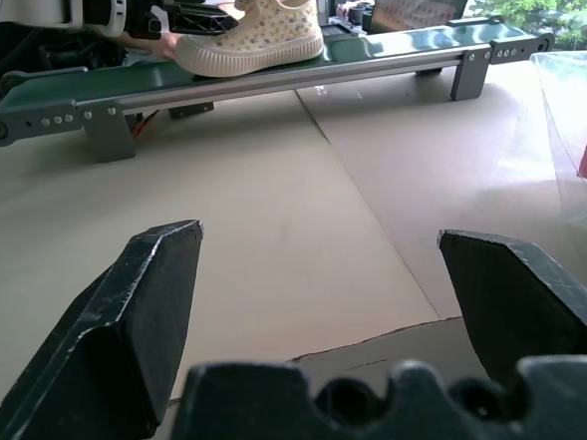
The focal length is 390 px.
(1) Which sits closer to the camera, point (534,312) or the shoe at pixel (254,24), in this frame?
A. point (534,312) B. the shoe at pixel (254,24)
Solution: A. point (534,312)
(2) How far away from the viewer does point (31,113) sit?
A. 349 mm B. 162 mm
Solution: A. 349 mm
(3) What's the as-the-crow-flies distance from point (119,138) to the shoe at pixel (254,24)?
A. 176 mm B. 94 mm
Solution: A. 176 mm
